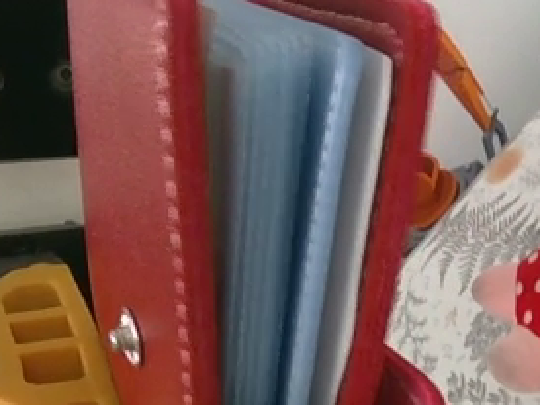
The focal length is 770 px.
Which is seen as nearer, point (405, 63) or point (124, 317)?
point (405, 63)

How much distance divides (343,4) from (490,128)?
0.720 m

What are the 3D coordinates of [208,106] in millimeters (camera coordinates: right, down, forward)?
(-6, -10, 85)

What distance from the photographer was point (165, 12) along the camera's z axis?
0.079 meters

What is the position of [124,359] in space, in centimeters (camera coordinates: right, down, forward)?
(-2.3, 2.5, 12.7)

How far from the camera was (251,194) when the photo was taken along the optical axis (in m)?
0.083

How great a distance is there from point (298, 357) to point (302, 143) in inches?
0.95

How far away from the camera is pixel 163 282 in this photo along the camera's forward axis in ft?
0.312

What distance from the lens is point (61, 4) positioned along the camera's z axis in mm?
176

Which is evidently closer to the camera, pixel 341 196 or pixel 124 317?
pixel 341 196

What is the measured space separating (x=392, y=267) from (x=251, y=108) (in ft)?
0.074

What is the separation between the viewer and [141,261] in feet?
0.340

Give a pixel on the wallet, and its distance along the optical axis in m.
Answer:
[243, 300], 0.088 m

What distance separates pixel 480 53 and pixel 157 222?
709 mm

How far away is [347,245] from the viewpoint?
83 millimetres

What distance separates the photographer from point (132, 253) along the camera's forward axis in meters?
0.108

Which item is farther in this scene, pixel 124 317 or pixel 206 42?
pixel 124 317

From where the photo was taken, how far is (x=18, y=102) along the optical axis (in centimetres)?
18.3
